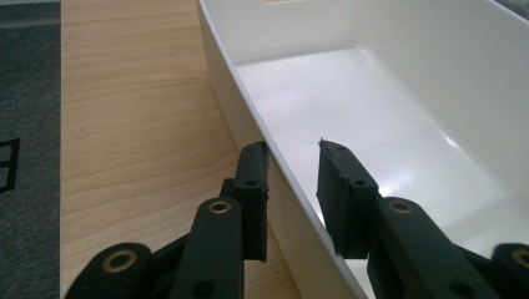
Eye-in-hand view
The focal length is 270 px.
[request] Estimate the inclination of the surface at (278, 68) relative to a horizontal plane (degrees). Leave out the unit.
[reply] 2
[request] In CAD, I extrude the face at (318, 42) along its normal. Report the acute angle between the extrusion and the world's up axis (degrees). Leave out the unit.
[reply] 81
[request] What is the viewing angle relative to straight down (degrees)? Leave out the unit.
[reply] 36
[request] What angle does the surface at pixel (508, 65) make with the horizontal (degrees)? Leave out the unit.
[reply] 82
